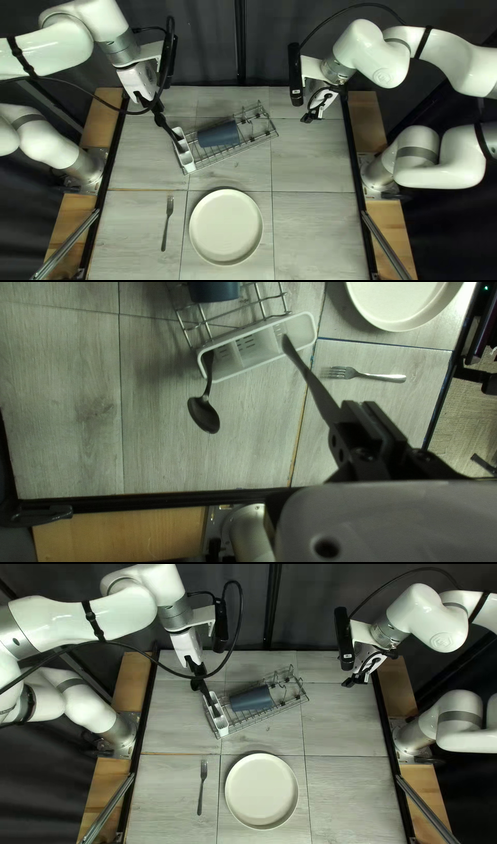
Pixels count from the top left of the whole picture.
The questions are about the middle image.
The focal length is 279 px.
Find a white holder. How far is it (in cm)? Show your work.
Pixel: (256, 345)
Edge pixels: (198, 366), (313, 322)
Span in the image = √((313 - 198)² + (366 - 322)²) = 123 px
Real span ≈ 16.5 cm
Distance = focal length · real span / span in the image = 279 · 16.5 / 123 = 37.4 cm
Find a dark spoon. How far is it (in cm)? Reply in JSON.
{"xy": [204, 415], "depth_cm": 28.7}
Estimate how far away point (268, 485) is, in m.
0.567
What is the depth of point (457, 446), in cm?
209.9
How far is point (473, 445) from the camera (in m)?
2.142
